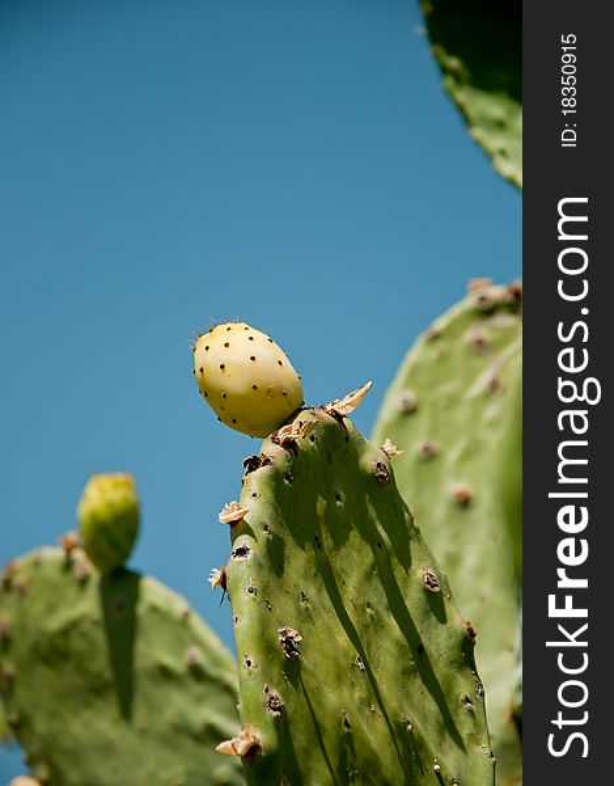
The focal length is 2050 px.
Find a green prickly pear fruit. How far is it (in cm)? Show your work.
Pixel: (246, 379)
Opposite edges: (208, 332), (283, 423)
Span in the image = sqrt((283 - 208)**2 + (423 - 332)**2) = 118 px
Actual span ~ 7.1 cm
Distance from the camera = focal length * actual span / span in the image = 2050 * 7.1 / 118 = 123.3 cm
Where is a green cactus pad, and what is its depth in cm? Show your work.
Pixel: (346, 624)
Opposite edges: (291, 425), (393, 784)
Span in the image = sqrt((393 - 291)**2 + (784 - 425)**2) = 373 px
Actual span ~ 21.4 cm
Distance from the camera = focal length * actual span / span in the image = 2050 * 21.4 / 373 = 117.6 cm
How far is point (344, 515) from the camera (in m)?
1.209
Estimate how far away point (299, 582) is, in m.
1.148
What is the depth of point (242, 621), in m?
1.088
